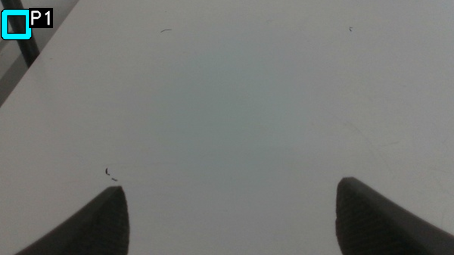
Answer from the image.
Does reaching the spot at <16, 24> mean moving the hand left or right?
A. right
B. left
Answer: B
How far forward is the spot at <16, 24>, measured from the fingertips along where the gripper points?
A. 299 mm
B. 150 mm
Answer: A
